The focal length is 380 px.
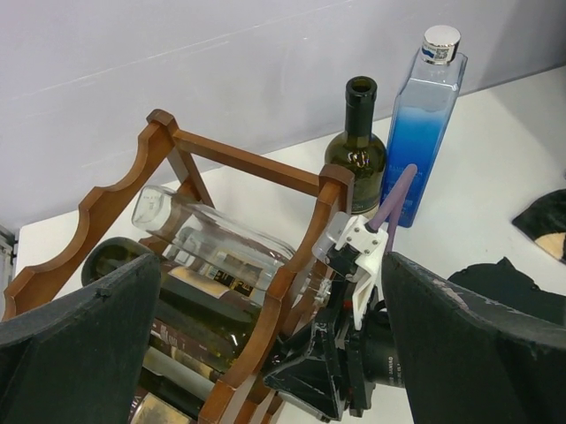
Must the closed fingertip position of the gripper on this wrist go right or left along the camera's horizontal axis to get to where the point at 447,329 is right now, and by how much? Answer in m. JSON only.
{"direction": "right", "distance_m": 0.045}

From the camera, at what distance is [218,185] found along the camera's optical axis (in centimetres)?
68.6

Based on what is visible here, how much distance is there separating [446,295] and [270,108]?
0.598 m

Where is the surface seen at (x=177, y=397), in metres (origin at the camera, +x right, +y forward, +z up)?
(-0.124, 0.443, -0.218)

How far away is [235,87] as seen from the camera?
0.606 meters

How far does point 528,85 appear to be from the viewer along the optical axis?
2.442 ft

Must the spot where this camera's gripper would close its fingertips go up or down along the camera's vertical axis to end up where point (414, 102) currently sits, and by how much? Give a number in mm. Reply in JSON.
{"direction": "up", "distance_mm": 135}

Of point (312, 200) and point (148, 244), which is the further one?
point (312, 200)

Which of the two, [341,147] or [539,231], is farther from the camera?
[539,231]

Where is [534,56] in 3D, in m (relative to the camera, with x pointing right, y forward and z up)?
(0.489, 0.748, 0.303)

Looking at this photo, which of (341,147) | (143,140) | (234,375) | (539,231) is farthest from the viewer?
(539,231)

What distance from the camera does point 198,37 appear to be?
0.525m

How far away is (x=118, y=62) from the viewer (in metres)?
0.515

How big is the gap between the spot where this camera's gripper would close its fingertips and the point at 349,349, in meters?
0.164

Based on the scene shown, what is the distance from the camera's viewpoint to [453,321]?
0.091 metres

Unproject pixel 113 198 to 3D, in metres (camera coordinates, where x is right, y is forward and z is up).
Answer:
(-0.170, 0.379, 0.014)

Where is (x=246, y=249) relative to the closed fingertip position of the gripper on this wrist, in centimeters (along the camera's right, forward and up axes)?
(-4.1, 32.5, -2.8)

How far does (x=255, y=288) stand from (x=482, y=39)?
58.7 cm

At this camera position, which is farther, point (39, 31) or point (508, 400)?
point (39, 31)

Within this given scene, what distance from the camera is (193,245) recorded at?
53.5cm

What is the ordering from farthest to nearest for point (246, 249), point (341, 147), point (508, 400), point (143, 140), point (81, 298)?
point (246, 249) → point (341, 147) → point (143, 140) → point (81, 298) → point (508, 400)

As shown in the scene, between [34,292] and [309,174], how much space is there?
0.270 metres

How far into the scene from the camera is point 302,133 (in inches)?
28.71

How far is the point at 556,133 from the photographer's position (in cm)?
67.4

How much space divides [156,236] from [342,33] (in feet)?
1.342

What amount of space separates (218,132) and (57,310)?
602 millimetres

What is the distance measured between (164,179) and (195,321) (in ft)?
1.315
